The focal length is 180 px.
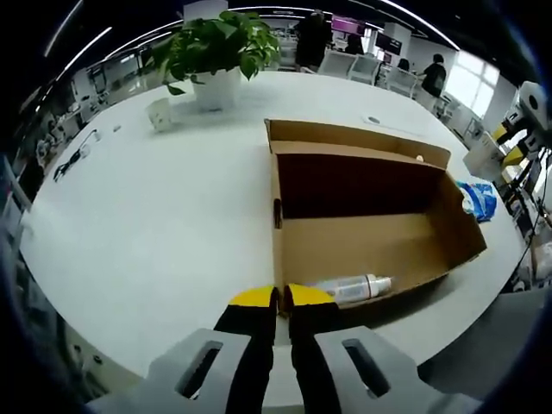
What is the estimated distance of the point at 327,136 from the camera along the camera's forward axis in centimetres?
32.8

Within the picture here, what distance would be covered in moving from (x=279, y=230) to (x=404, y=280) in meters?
0.193

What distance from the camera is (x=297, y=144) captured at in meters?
0.305

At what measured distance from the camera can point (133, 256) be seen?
0.192 m

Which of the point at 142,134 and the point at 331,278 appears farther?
the point at 142,134

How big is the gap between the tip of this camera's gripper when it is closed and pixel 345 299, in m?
0.085

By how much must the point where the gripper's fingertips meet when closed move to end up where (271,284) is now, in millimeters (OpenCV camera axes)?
(-10, 40, 69)

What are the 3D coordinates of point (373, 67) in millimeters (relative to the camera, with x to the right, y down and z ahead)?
(1369, -2049, 1881)

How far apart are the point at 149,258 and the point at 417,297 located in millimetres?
376

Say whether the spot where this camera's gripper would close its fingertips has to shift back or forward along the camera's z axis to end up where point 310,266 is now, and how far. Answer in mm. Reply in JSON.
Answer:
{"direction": "forward", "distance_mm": 80}

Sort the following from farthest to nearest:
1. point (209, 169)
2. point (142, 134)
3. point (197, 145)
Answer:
point (142, 134) > point (197, 145) > point (209, 169)

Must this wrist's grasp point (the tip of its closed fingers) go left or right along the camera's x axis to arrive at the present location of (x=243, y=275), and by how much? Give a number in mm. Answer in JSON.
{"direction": "left", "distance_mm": 42}

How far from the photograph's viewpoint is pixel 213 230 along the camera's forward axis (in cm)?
22.9

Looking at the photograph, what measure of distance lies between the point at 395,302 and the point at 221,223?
0.839 feet

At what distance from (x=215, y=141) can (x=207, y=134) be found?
0.046 m

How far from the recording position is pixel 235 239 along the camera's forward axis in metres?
0.224

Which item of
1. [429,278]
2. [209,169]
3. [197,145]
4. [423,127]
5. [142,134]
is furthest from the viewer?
[423,127]

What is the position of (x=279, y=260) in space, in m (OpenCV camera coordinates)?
(-0.002, 0.040, 0.126)

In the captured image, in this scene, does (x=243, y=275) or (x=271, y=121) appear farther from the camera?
(x=271, y=121)

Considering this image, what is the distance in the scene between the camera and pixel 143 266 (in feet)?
0.609

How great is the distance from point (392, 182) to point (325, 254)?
14.2 cm

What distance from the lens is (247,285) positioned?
190 millimetres

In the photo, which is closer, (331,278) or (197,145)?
(331,278)

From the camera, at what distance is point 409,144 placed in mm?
307

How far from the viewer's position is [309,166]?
7.96 inches

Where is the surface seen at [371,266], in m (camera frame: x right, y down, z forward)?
(0.114, 0.078, 0.205)

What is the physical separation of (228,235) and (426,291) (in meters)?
0.296
